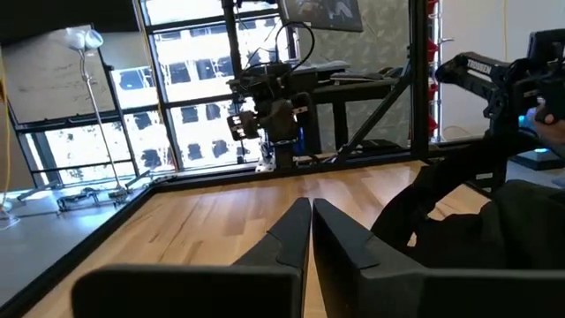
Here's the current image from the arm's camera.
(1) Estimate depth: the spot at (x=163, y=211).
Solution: 56.1 centimeters
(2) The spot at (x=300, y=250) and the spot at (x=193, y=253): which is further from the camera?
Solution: The spot at (x=193, y=253)
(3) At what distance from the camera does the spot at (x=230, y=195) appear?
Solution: 59.3 centimeters
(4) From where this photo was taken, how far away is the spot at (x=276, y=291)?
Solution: 3.5 centimeters
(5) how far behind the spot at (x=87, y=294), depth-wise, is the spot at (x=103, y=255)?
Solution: 39.7 centimeters
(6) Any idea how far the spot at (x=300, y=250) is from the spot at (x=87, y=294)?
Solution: 4.1 centimeters
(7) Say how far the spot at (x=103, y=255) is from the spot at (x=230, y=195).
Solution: 24.1 centimeters
